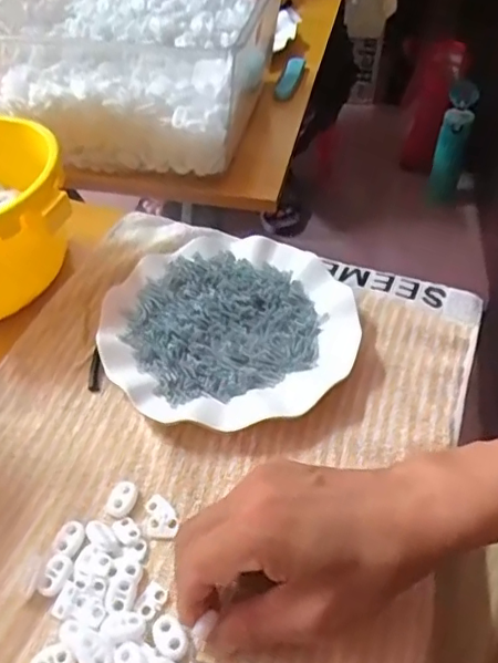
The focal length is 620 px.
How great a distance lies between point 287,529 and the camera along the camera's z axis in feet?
0.905

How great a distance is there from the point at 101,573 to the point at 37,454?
9.8cm

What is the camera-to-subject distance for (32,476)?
388 mm

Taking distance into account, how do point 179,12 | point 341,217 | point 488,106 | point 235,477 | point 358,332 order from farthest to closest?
point 341,217 > point 488,106 > point 179,12 > point 358,332 > point 235,477

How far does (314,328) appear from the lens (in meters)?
0.459

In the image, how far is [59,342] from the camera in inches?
18.53

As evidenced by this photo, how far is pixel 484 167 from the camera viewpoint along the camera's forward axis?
1.534 metres

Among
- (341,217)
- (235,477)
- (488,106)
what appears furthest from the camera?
(341,217)

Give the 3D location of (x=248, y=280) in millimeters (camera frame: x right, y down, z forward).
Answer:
(-1, -40, 486)

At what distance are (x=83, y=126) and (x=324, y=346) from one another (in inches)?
12.86

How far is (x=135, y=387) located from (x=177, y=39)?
445 millimetres

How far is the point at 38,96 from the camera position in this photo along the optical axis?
575mm

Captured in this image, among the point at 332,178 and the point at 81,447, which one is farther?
the point at 332,178

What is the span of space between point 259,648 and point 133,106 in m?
0.451

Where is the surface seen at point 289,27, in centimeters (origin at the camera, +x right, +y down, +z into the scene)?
(5.4, -40.9, 84.2)

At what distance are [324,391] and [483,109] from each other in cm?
126.5

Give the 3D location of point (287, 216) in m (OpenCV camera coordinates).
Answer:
(0.086, -0.261, 1.419)

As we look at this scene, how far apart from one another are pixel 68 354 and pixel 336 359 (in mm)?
197

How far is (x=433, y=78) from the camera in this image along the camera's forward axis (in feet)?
5.016

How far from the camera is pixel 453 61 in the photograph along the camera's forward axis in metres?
1.511

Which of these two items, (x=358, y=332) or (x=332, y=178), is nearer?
(x=358, y=332)

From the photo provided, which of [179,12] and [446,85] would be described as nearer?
[179,12]

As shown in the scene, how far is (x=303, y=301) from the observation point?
1.555ft
